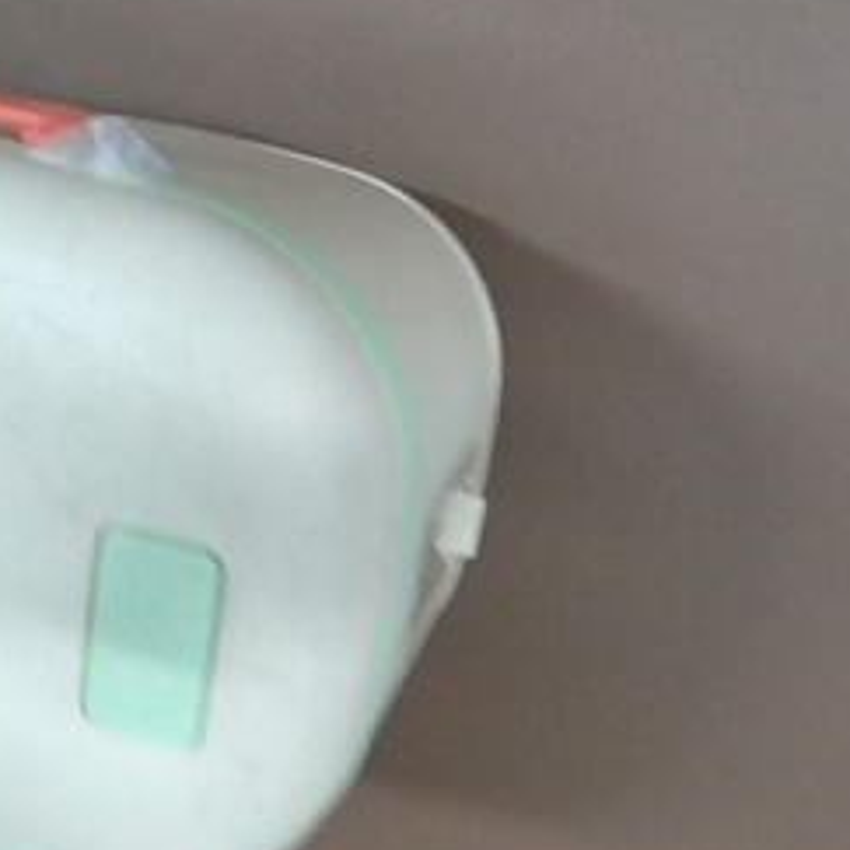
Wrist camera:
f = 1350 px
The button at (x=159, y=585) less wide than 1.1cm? No.
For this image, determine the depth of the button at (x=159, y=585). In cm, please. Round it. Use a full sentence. Measured from the camera, the button at (x=159, y=585) is 26cm away.
